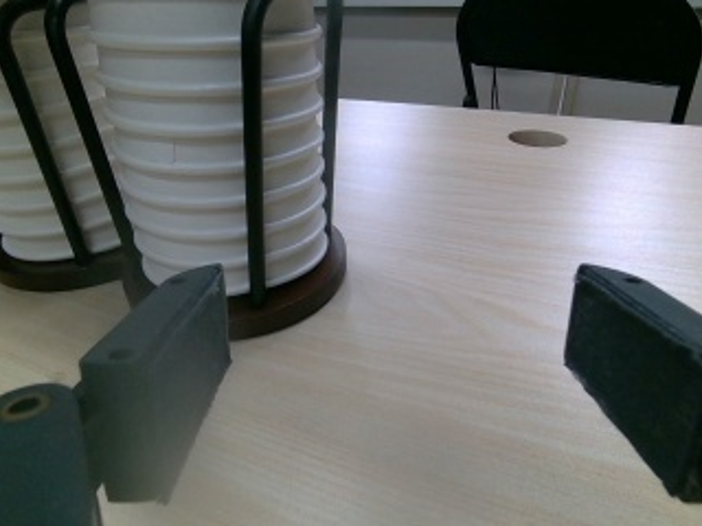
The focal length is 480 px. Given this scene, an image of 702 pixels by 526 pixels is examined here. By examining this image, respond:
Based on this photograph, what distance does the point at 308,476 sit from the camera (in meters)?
0.15

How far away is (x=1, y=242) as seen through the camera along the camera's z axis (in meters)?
0.25

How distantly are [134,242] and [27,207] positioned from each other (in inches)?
2.29

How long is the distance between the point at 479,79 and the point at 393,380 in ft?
4.73

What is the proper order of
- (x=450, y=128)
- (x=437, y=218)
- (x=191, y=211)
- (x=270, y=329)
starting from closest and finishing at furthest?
(x=191, y=211), (x=270, y=329), (x=437, y=218), (x=450, y=128)

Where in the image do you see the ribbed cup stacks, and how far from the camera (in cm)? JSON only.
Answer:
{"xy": [209, 141], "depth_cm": 16.7}

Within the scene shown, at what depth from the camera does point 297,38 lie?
16.8 cm

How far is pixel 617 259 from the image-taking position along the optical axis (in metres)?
0.24

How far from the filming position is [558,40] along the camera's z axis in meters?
0.86

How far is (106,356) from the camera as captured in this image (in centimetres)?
7.0

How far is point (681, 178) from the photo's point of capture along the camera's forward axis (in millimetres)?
331

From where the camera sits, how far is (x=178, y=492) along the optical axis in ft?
0.47

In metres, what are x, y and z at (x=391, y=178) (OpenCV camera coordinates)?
(0.030, -0.061, 0.347)

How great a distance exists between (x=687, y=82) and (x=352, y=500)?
925 millimetres

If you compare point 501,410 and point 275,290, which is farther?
point 275,290

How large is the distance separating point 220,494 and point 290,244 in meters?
0.10

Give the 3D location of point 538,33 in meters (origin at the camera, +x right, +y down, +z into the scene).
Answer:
(0.348, -0.425, 0.874)

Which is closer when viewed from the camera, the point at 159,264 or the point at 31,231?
the point at 159,264
